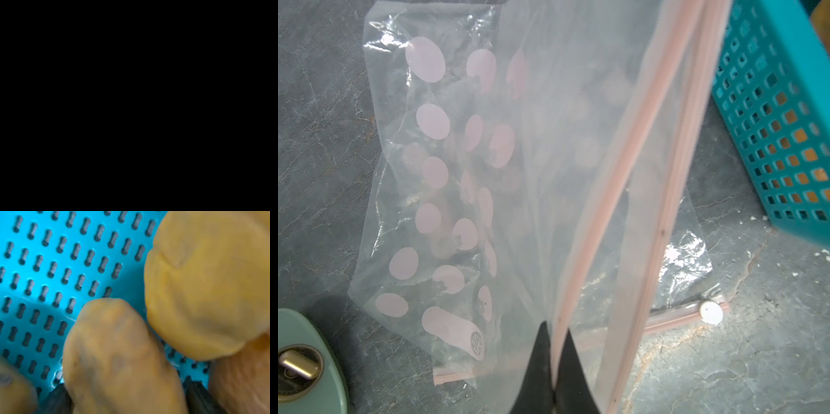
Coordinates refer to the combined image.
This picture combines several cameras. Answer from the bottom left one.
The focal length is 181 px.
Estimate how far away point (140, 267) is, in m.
0.110
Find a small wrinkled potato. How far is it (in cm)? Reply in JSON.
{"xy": [121, 351], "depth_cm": 6.7}
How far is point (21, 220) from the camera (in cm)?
10.3
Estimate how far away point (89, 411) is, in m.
0.071
